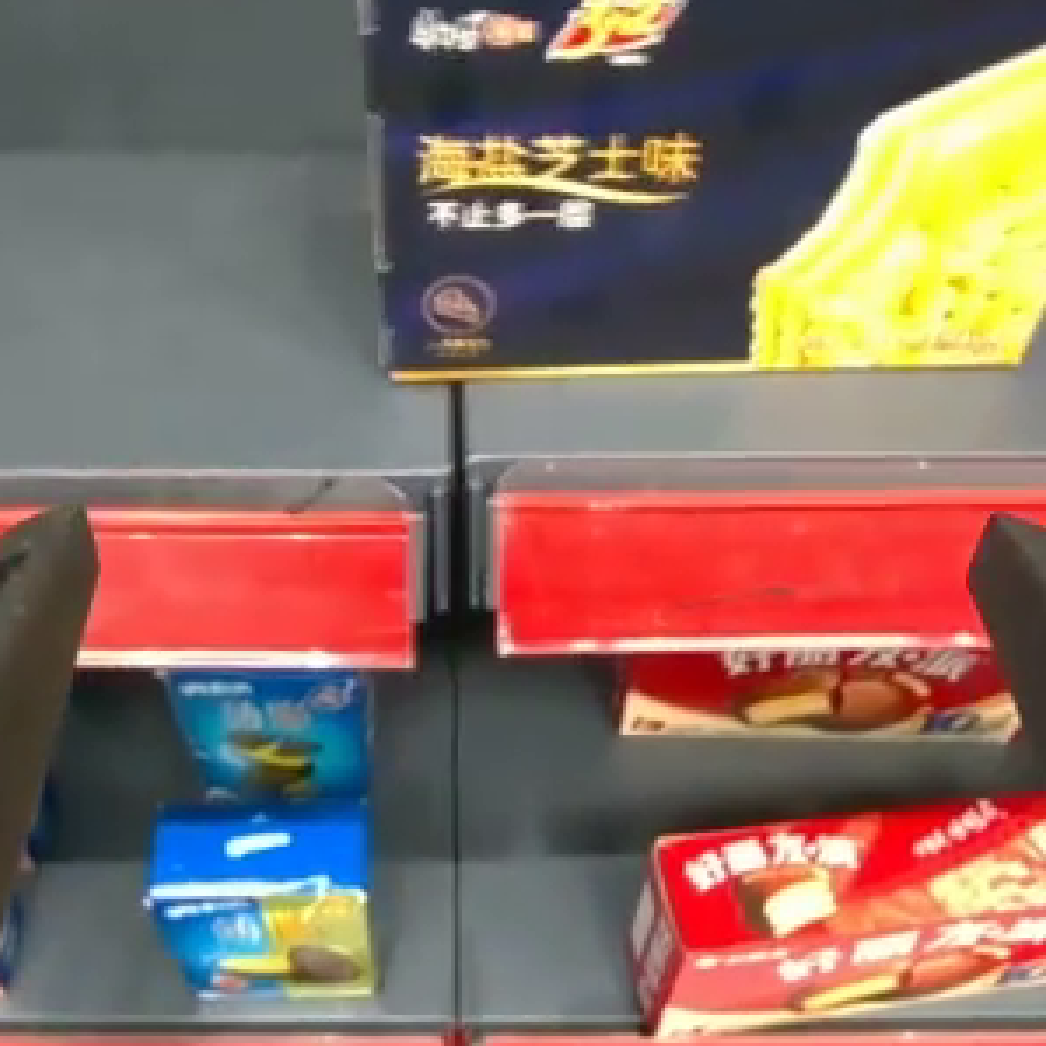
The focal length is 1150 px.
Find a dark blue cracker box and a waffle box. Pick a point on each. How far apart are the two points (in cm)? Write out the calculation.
Dark blue cracker box: at (260, 883), depth: about 49.8 cm
Waffle box: at (750, 159), depth: about 23.8 cm
Offset across the image: about 26.6 cm
Depth offset = 49.8 - 23.8 = 26.0 cm
Total distance = sqrt(offset across the image^2 + depth offset^2) = sqrt(26.6^2 + 26.0^2) = 37.2 cm
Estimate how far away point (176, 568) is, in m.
0.267
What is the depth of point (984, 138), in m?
0.235
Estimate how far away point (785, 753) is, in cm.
66.6
